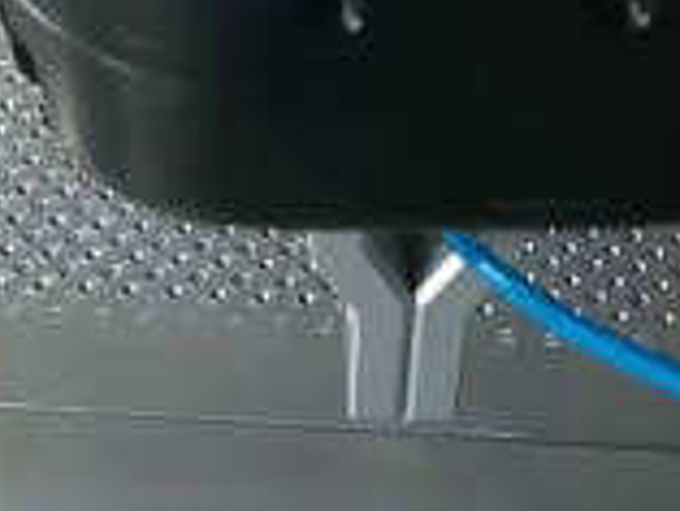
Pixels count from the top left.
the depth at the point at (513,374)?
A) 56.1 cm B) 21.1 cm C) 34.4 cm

A

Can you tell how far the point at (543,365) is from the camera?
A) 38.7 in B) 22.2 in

B

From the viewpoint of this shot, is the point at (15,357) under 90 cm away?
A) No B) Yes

B

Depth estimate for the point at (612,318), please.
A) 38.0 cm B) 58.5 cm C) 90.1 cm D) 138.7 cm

B

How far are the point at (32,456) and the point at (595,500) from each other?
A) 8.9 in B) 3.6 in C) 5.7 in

A

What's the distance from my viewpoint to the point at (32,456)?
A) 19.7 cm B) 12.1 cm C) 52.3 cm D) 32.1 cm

C

